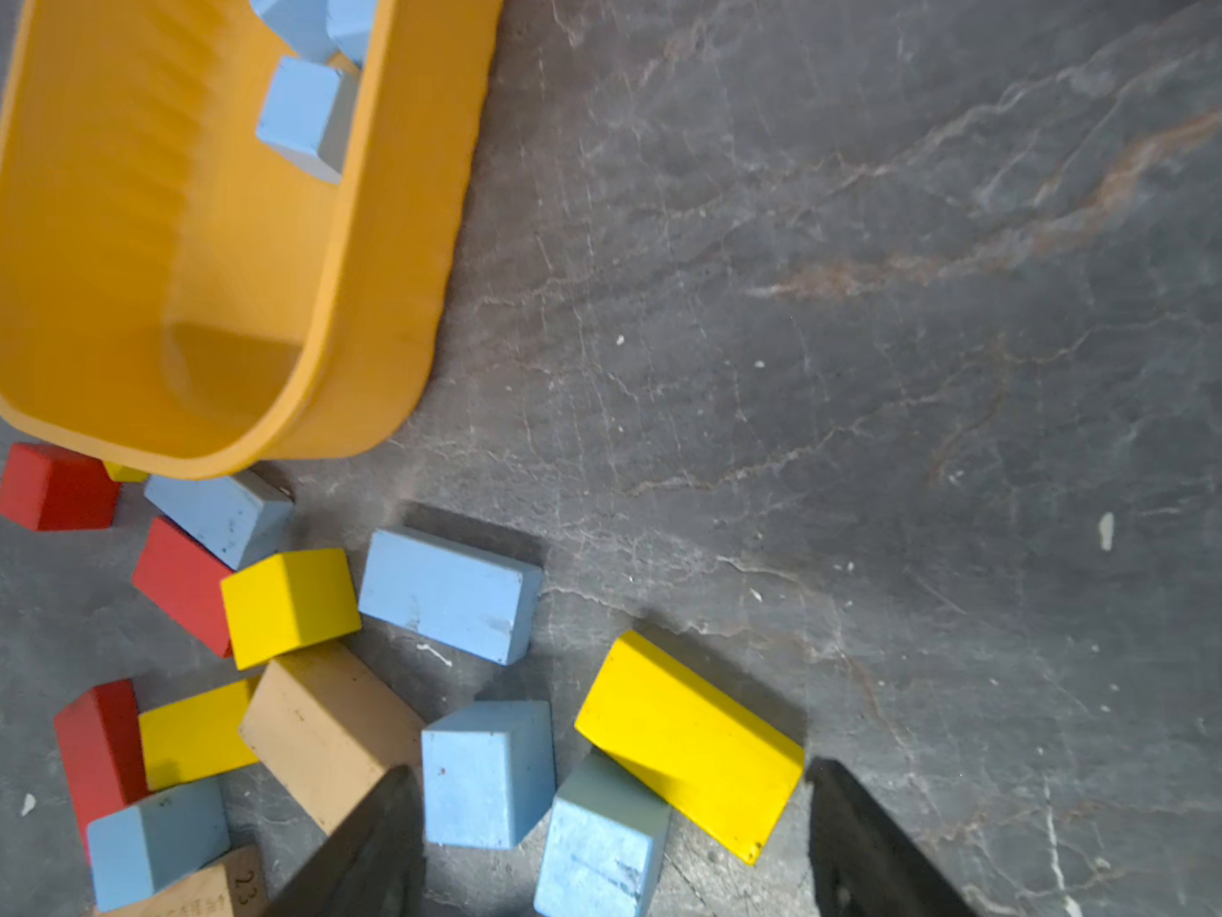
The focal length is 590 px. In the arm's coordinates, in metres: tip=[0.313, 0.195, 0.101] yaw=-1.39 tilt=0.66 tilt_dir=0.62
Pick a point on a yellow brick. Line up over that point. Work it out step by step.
Yellow brick: at (686, 743)
Spot straight below the gripper: (703, 679)
Offset right in the picture ≈ -0.004 m
Offset up in the picture ≈ -0.017 m
Picture right, in the arm's axes = (cos(yaw), sin(yaw)) = (cos(-1.39), sin(-1.39)) = (0.180, -0.984)
Picture up, in the arm's axes = (-sin(yaw), cos(yaw)) = (0.984, 0.180)
Move = offset right × picture right + offset up × picture up = -0.004 × (0.180, -0.984) + (-0.017) × (0.984, 0.180) = (-0.017, 0.001) m
Goal = tip + move = (0.313, 0.195) + (-0.017, 0.001) = (0.296, 0.196) m
Distance to move = √((-0.017)² + 0.001²) = 0.017 m
Lined up before the move (within 0.02 m)? 0.017 < 0.02, so yes
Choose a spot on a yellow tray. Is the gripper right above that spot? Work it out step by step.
Yellow tray: at (384, 253)
Spot straight below the gripper: (703, 679)
Offset right in the picture ≈ -0.085 m
Offset up in the picture ≈ 0.115 m
Picture right, in the arm's axes = (cos(yaw), sin(yaw)) = (cos(-1.39), sin(-1.39)) = (0.180, -0.984)
Picture up, in the arm's axes = (-sin(yaw), cos(yaw)) = (0.984, 0.180)
Move = offset right × picture right + offset up × picture up = -0.085 × (0.180, -0.984) + 0.115 × (0.984, 0.180) = (0.098, 0.104) m
Goal = tip + move = (0.313, 0.195) + (0.098, 0.104) = (0.411, 0.299) m
Distance to move = √(0.098² + 0.104²) = 0.143 m
Lined up (within 0.02 m)? 0.143 ≥ 0.02, so no
